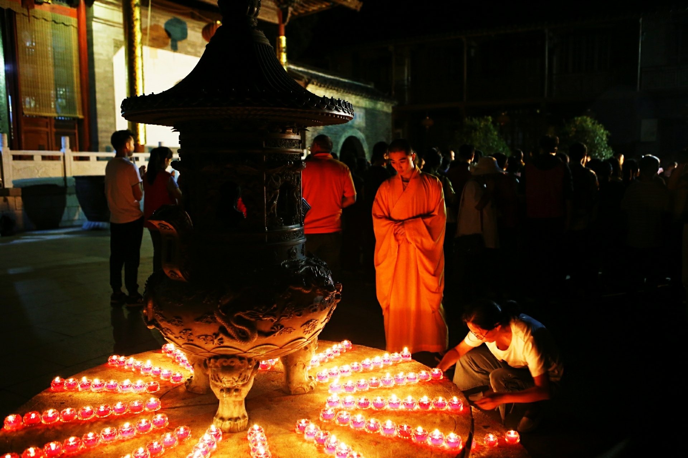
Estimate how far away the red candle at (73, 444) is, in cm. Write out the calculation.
Edge pixels: (62, 445), (82, 445)
Real span ≈ 8.9 cm
Apparent span = 82 - 62 = 20 px
Focal length ≈ 560 px
Distance = focal length · real span / apparent span = 560 · 8.9 / 20 = 249.2 cm
